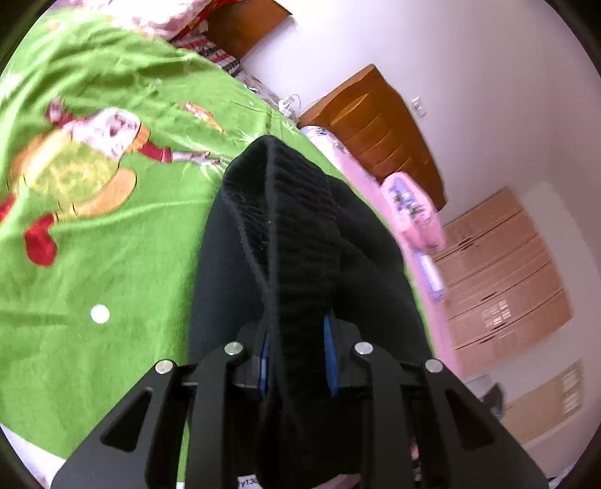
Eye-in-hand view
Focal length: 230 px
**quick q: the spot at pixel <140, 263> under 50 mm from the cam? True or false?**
false

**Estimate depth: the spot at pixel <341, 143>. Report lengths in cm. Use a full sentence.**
The camera sees the spot at pixel <341, 143> at a depth of 152.8 cm.

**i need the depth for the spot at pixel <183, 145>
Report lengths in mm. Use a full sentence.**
From where the picture was taken, the spot at pixel <183, 145> is about 182 mm away.

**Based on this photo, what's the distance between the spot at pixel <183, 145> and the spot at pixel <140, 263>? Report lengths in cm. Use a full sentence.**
The 3D distance between the spot at pixel <183, 145> and the spot at pixel <140, 263> comes to 12.8 cm.

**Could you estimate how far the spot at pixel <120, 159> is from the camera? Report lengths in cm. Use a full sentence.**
Measured from the camera, the spot at pixel <120, 159> is 12.4 cm away.

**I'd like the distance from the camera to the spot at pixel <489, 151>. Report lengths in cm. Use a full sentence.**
In this image, the depth of the spot at pixel <489, 151> is roughly 177.3 cm.

